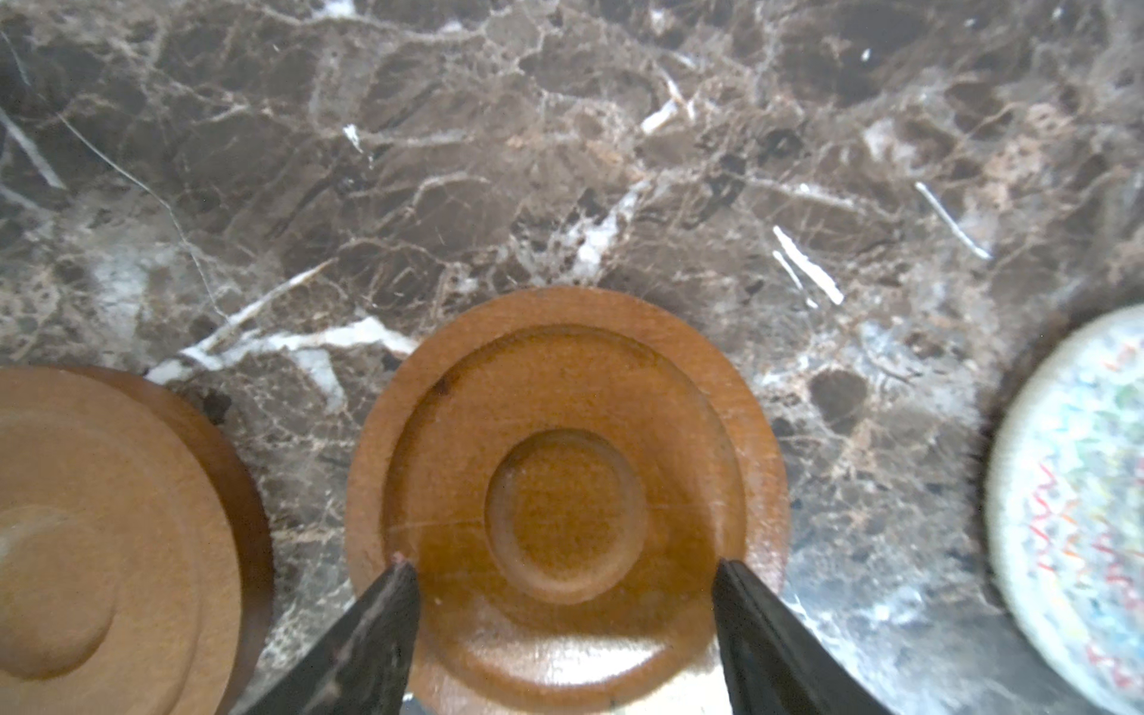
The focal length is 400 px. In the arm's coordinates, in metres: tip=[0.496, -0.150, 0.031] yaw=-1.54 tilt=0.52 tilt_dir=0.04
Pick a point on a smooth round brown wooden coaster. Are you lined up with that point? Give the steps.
Smooth round brown wooden coaster: at (566, 468)
Spot straight below the gripper: (563, 574)
Error right in the picture ≈ 0.001 m
Error up in the picture ≈ 0.025 m
Picture right, in the arm's axes = (cos(yaw), sin(yaw)) = (cos(-1.54), sin(-1.54)) = (0.031, -1.000)
Picture up, in the arm's axes = (-sin(yaw), cos(yaw)) = (1.000, 0.031)
Move = error right × picture right + error up × picture up = 0.001 × (0.031, -1.000) + 0.025 × (1.000, 0.031) = (0.025, 0.000) m
New position = tip + move = (0.496, -0.150) + (0.025, 0.000) = (0.521, -0.150) m
Distance to move = √(0.025² + 0.000²) = 0.025 m
Lined up (within 0.02 m)? 0.025 ≥ 0.02, so no
